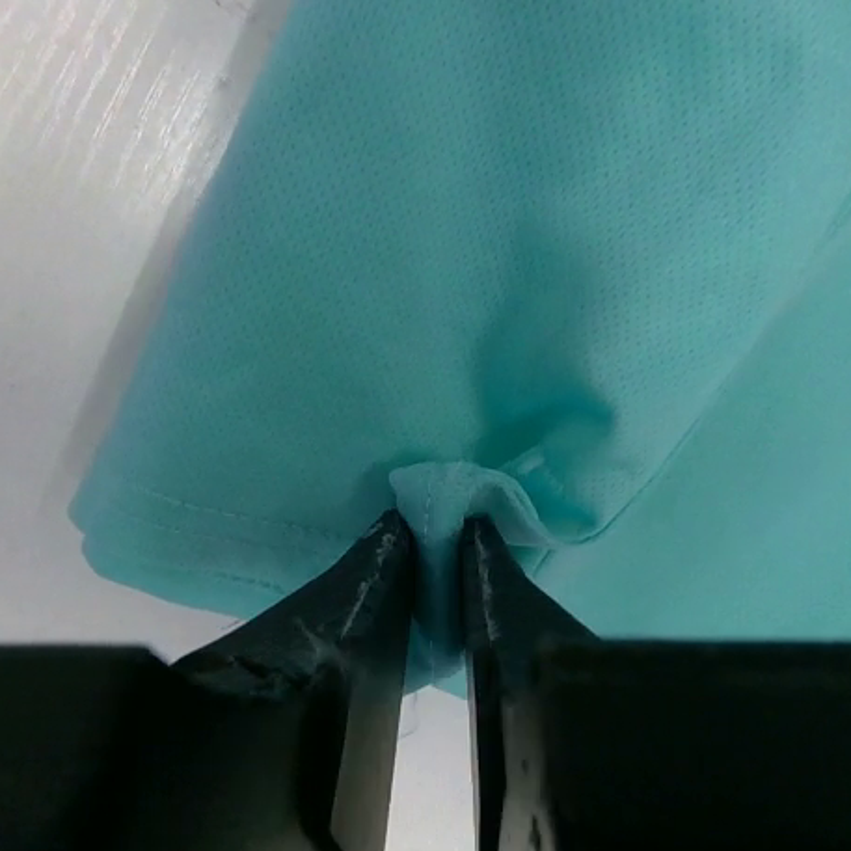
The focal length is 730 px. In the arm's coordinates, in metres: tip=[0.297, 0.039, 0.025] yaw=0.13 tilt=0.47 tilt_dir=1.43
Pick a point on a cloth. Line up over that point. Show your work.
Cloth: pixel (678, 287)
Going straight down, the gripper lands at: (430, 503)
Error right in the picture ≈ 0.044 m
Error up in the picture ≈ 0.050 m
Picture right, in the arm's axes = (cos(yaw), sin(yaw)) = (cos(0.13), sin(0.13)) = (0.992, 0.130)
Picture up, in the arm's axes = (-sin(yaw), cos(yaw)) = (-0.130, 0.992)
Move = error right × picture right + error up × picture up = 0.044 × (0.992, 0.130) + 0.050 × (-0.130, 0.992) = (0.037, 0.055) m
Target = tip + move = (0.297, 0.039) + (0.037, 0.055) = (0.334, 0.094) m
Length of the move = √(0.037² + 0.055²) = 0.066 m
Lined up before moving (within 0.02 m)? 0.066 ≥ 0.02, so no
